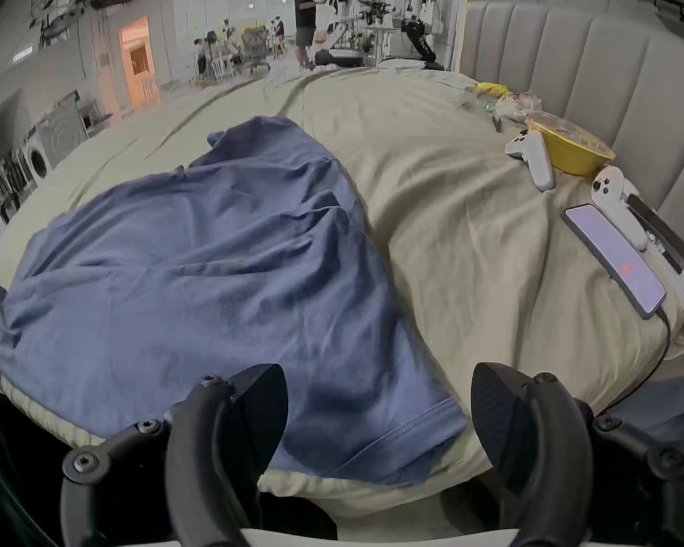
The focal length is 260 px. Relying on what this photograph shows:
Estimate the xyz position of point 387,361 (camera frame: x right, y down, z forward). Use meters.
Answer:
(0.025, 0.051, 0.142)

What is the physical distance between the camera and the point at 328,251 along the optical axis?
0.19 m

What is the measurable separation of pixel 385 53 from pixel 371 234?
15.190ft

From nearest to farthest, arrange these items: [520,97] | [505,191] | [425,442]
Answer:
[425,442] < [505,191] < [520,97]

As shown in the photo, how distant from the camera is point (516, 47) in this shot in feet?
1.39

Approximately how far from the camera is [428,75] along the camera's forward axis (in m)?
0.70

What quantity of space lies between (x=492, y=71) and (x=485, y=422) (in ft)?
3.19

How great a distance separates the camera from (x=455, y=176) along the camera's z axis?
0.873 ft

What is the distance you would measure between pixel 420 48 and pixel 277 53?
3.72m

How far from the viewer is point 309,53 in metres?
2.97

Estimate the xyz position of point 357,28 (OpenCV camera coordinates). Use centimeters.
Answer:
(6.6, -356.1, 263.3)

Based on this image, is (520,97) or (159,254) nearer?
(159,254)

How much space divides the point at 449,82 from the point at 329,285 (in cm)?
83.0

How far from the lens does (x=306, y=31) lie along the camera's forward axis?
2629 mm

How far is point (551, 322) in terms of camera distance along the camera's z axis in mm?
148

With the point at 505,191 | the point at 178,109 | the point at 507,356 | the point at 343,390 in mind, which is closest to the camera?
the point at 507,356

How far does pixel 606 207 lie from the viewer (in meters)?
0.21

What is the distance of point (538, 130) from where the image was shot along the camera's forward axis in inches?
10.74

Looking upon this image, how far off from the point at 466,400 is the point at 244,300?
190 millimetres

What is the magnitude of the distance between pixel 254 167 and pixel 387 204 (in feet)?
0.53

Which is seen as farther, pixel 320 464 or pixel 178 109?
pixel 178 109

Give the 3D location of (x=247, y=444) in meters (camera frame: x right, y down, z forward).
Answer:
(-0.041, 0.071, 0.090)

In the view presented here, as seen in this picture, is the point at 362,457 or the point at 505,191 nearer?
the point at 362,457
